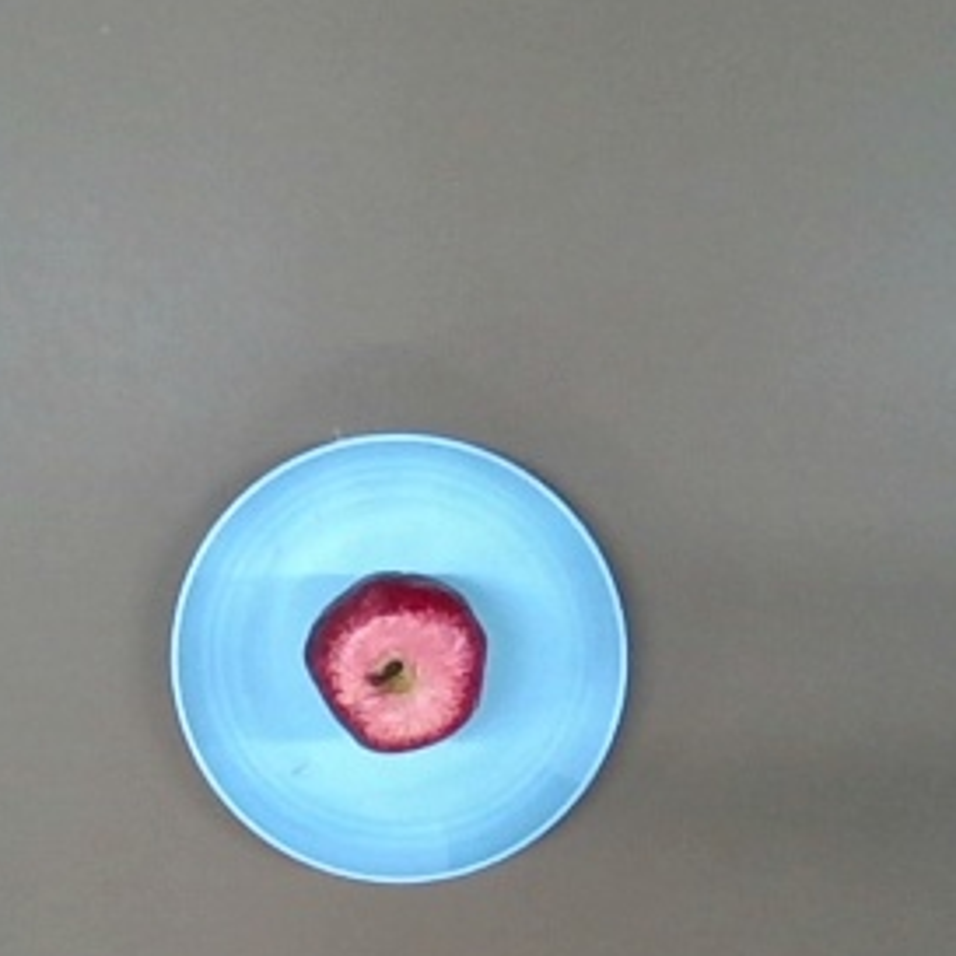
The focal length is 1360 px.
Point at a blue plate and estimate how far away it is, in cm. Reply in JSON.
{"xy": [348, 513], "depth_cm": 59.9}
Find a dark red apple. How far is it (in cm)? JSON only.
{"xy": [393, 653], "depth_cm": 53.0}
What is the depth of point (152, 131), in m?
0.581
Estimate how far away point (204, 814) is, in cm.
63.1
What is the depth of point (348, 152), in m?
0.581
